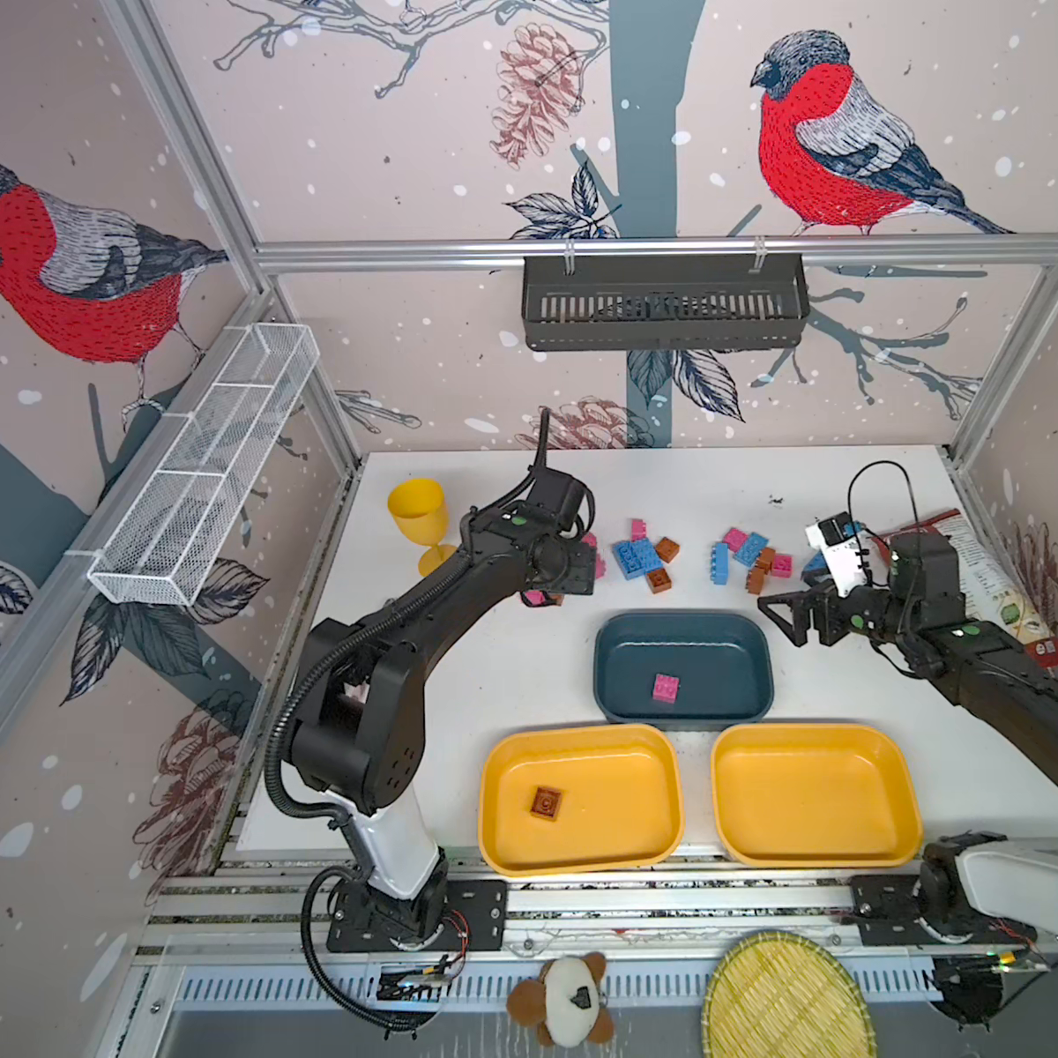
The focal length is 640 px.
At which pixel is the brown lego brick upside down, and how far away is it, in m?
(545, 802), 0.812 m
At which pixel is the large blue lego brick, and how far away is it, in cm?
(637, 557), 107.2 cm
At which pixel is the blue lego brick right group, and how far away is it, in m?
(754, 543), 1.106 m
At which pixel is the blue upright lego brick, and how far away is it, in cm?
(720, 562), 106.2 cm
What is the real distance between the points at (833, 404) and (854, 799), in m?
0.707
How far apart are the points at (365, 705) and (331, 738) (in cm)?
4.6
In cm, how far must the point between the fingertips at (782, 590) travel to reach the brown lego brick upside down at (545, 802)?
40.8
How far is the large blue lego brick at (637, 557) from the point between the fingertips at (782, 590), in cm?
29.6
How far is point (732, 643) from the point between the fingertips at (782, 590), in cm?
16.9
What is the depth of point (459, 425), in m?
1.249
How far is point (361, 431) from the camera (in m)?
1.249
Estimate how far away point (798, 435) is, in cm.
128.3
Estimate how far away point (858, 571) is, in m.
0.748
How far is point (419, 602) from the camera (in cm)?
53.9
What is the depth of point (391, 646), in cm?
49.3
